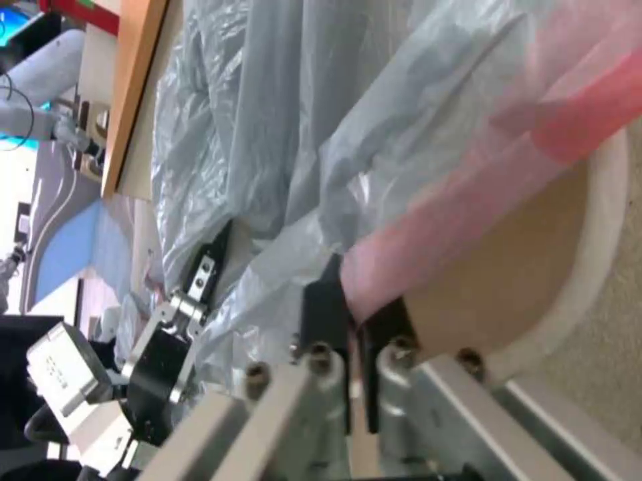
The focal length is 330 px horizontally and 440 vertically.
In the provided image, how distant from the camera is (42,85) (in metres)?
1.366

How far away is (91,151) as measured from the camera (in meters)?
1.730

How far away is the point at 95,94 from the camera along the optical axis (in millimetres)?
1014

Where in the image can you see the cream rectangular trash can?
(536, 287)

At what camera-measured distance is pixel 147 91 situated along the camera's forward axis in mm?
377

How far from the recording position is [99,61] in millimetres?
971

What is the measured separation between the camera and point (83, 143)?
1654 millimetres

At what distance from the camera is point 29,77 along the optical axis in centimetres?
133.6
